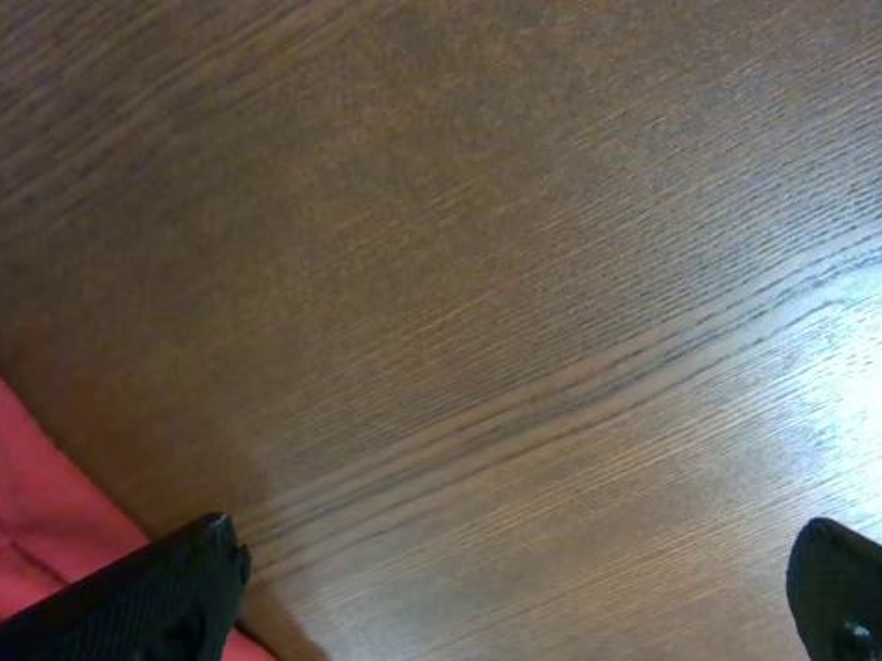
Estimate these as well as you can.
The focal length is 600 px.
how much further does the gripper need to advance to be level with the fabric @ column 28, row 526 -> 87 mm
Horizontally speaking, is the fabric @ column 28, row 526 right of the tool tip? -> Nope
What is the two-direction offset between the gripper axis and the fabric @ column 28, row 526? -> 172 mm left / 78 mm down
